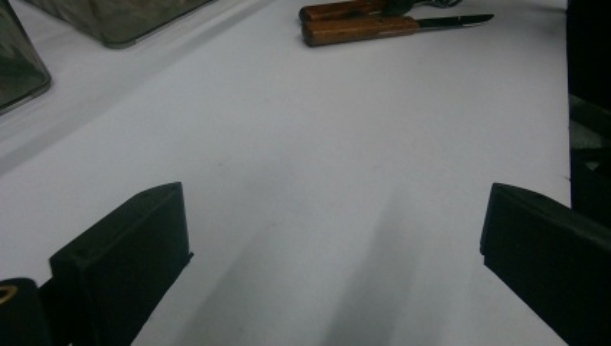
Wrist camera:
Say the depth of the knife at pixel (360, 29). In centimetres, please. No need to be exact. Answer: Roughly 22 centimetres
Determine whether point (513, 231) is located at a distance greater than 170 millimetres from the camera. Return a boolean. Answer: False
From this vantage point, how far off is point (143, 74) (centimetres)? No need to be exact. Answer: Roughly 17 centimetres
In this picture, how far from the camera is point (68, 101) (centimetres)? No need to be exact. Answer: Roughly 15 centimetres
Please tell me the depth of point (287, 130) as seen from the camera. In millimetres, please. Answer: Roughly 163 millimetres
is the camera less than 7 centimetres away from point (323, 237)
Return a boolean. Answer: False
